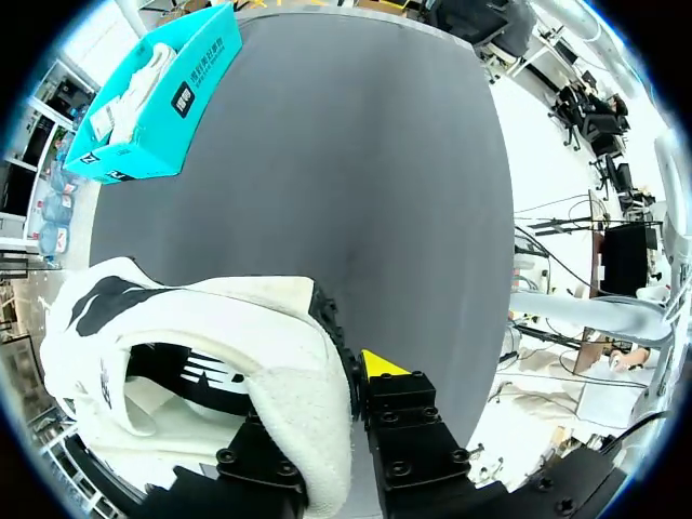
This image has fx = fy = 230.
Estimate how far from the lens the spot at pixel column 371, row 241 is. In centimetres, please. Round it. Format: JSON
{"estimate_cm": 36}

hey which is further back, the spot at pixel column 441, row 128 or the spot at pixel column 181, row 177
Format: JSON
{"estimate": "spot at pixel column 441, row 128"}

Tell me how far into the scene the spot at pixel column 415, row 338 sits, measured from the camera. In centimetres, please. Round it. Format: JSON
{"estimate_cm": 36}

